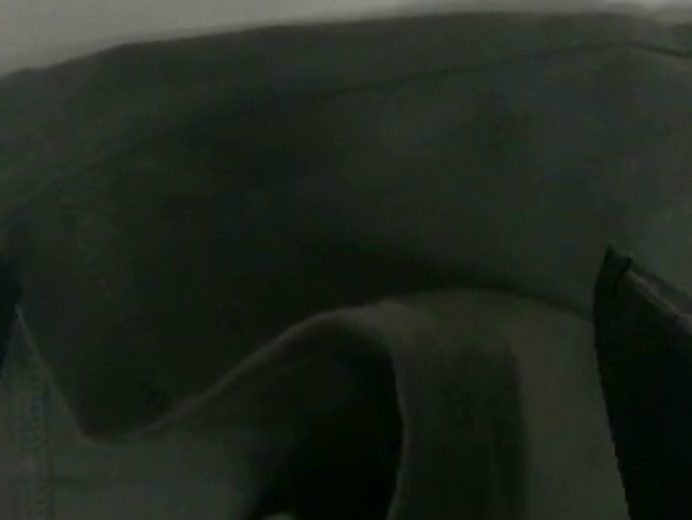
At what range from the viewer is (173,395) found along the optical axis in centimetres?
18.2

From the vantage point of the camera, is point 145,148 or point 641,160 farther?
point 641,160

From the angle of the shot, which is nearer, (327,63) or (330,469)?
(327,63)

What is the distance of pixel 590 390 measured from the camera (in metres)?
0.18

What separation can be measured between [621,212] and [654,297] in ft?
0.24

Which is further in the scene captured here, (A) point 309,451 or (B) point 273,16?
(A) point 309,451

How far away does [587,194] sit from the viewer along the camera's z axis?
0.20 meters

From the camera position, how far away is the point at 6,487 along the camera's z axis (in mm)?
193

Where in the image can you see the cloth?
(389,410)

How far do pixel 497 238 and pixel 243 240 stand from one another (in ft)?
0.16

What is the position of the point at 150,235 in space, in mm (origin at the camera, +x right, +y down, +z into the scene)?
(-34, -4, 175)

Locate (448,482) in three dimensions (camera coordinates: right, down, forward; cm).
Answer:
(1.5, 3.3, 15.6)

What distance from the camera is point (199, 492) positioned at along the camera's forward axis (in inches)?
7.93

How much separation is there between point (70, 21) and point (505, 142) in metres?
0.08

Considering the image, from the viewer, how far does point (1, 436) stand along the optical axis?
18.8 cm

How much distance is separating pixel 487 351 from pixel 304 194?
1.71 inches

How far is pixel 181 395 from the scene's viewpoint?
7.18 inches

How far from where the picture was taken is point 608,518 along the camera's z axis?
0.17m
